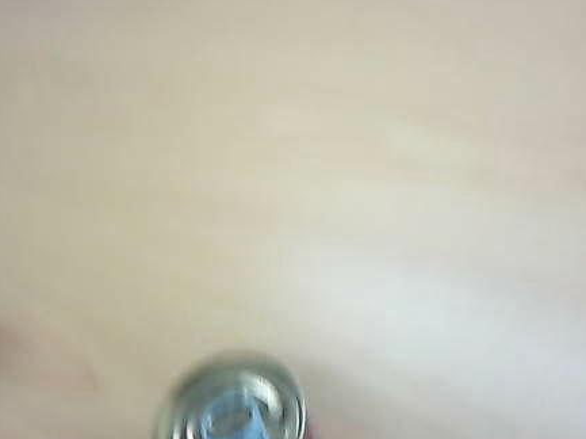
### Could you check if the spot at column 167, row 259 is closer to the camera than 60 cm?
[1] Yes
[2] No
[1]

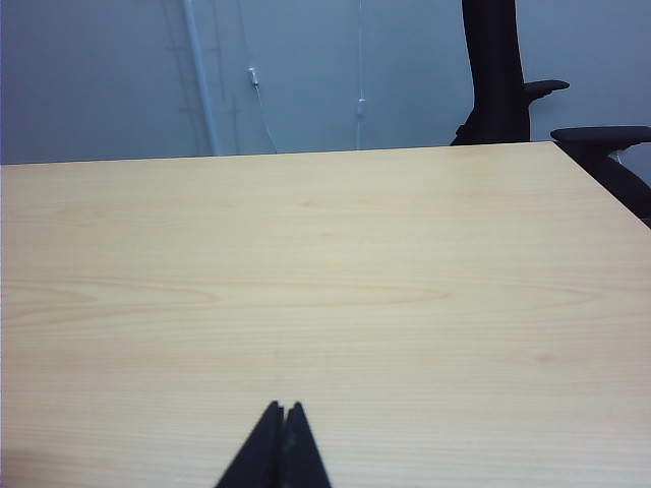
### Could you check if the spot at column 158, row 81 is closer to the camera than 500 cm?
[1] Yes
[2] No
[1]

